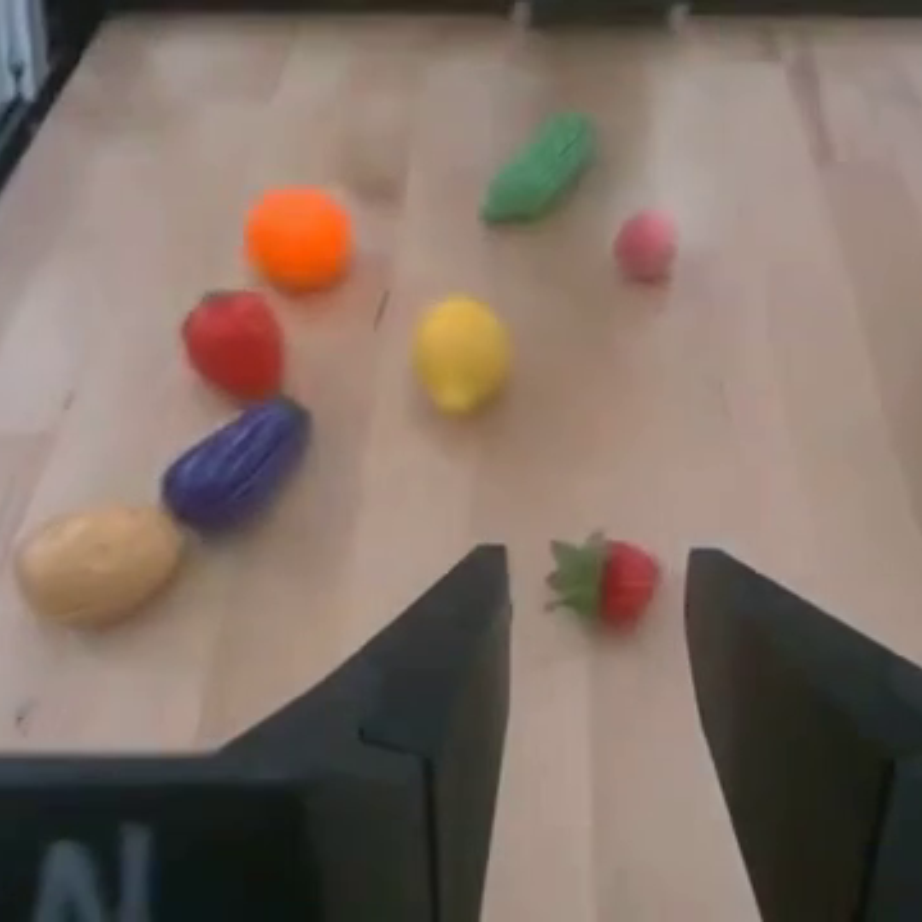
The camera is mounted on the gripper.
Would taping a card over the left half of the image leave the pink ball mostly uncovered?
Yes
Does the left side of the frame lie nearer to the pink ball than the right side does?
No
